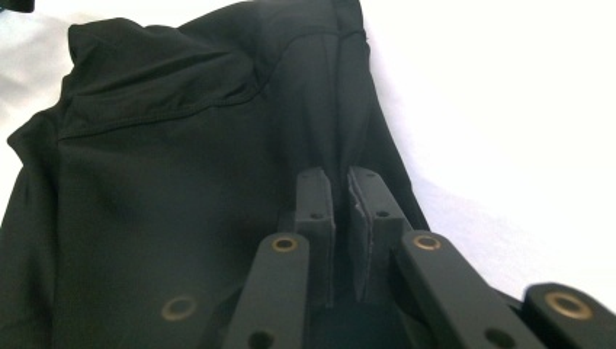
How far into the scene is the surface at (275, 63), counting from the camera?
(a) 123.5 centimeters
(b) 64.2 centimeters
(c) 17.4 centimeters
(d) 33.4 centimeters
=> c
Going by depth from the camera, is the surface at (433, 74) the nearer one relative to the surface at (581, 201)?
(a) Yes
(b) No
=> b
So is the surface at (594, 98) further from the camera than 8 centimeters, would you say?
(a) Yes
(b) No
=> a
